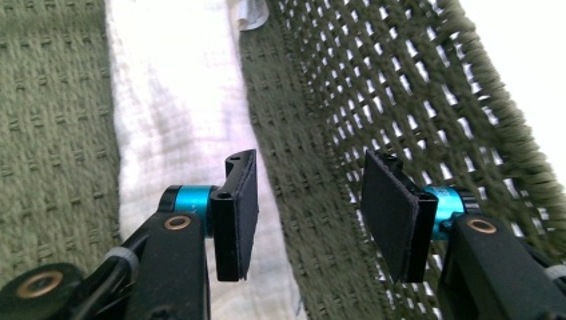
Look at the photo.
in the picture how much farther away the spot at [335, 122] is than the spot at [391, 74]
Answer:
52 millimetres
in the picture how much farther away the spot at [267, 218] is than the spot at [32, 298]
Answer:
117 millimetres
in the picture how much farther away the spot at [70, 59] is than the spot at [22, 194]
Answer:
26 millimetres
